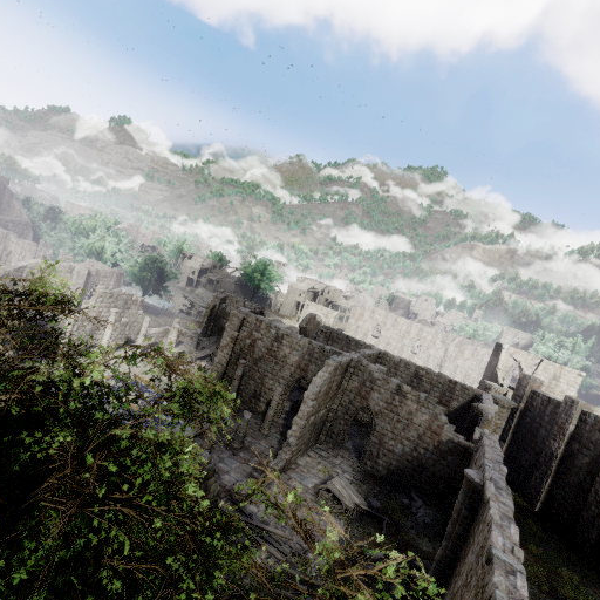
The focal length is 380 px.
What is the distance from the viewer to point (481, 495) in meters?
14.0

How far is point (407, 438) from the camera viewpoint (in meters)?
25.2

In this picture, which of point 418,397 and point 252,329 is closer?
point 418,397

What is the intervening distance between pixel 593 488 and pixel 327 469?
16.4 meters

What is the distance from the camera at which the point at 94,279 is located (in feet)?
140

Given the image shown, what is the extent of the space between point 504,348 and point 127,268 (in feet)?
157

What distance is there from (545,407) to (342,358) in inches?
671

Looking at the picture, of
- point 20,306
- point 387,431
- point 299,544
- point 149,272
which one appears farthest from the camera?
point 149,272

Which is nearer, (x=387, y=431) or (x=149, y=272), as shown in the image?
(x=387, y=431)

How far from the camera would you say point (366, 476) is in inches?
1001

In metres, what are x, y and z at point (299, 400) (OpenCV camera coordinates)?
(-0.07, 9.46, 35.28)

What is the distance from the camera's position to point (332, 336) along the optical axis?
38.1 m

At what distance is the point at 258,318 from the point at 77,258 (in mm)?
39753

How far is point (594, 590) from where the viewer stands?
66.7 feet

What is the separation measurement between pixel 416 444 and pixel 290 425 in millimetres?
9307

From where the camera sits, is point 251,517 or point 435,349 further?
point 435,349

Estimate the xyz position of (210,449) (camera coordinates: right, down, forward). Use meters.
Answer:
(-4.84, 8.09, 20.13)

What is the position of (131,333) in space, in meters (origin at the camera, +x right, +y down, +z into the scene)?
(-15.66, 3.16, 34.44)

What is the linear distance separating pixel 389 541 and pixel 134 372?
2038 cm

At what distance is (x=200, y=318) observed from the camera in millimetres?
78089

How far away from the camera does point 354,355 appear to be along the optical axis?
27424mm

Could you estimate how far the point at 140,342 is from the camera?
32.1 meters

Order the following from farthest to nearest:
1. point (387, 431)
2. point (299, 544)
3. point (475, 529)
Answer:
point (387, 431) > point (299, 544) > point (475, 529)
